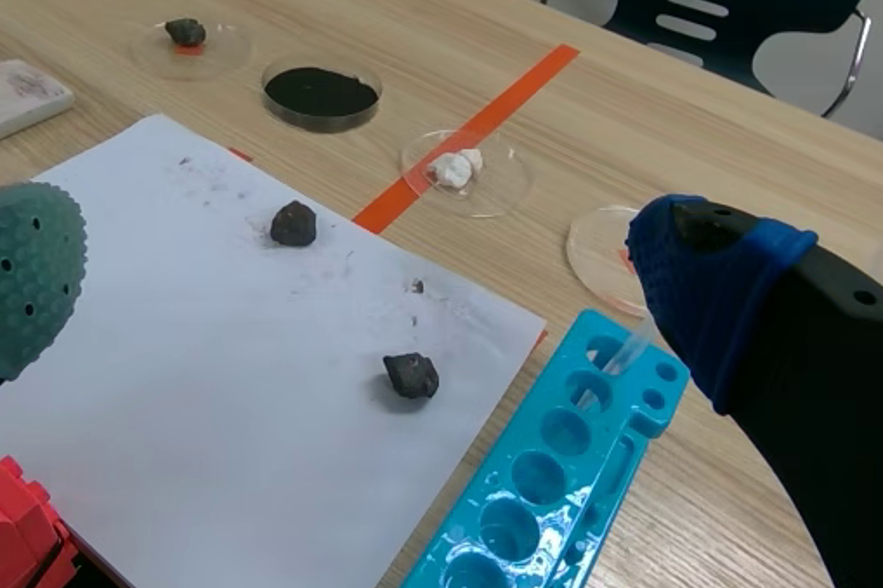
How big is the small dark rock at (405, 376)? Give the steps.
Actual span ~ 2.3 cm
Edges: (389, 378), (435, 373)
Span in the image = sqrt((435 - 389)**2 + (378 - 373)**2) = 46 px
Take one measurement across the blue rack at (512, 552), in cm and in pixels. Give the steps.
Actual span ~ 5.0 cm
Edges: (487, 457), (606, 535)
Span in the image = sqrt((606 - 487)**2 + (535 - 457)**2) = 142 px
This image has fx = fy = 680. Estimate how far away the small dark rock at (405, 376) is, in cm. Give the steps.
Distance = focal length * actual span / span in the image = 680 * 2.3 / 46 = 34.0 cm
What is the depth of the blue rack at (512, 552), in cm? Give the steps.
Distance = focal length * actual span / span in the image = 680 * 5.0 / 142 = 23.9 cm
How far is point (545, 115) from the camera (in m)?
0.540
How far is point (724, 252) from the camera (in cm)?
9.3
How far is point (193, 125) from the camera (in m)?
0.465
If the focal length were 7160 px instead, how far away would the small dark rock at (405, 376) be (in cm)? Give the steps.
Distance = focal length * actual span / span in the image = 7160 * 2.3 / 46 = 358.0 cm
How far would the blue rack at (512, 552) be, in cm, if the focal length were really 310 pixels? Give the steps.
Distance = focal length * actual span / span in the image = 310 * 5.0 / 142 = 10.9 cm
